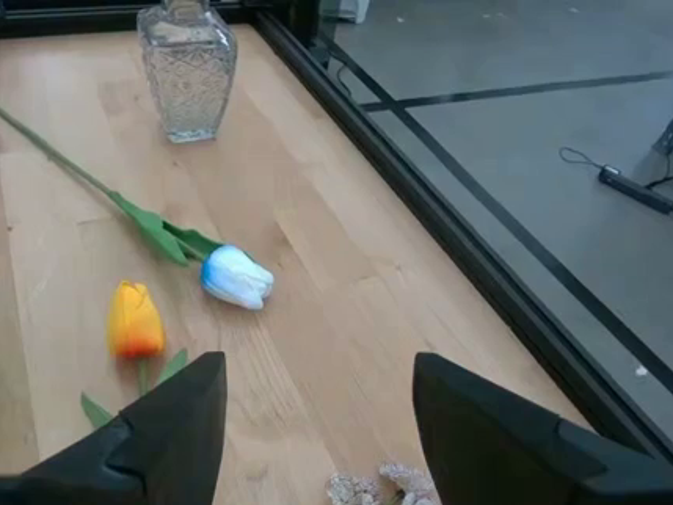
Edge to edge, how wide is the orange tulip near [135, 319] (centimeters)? 2.8 cm.
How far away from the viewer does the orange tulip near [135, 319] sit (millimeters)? 275 mm.
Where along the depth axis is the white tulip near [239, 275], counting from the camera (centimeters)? 31.6 cm.
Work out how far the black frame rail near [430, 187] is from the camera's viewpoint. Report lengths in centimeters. 40.6 cm.
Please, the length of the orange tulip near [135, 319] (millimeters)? 42 mm.
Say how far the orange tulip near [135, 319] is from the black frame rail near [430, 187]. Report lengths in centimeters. 25.9 cm.
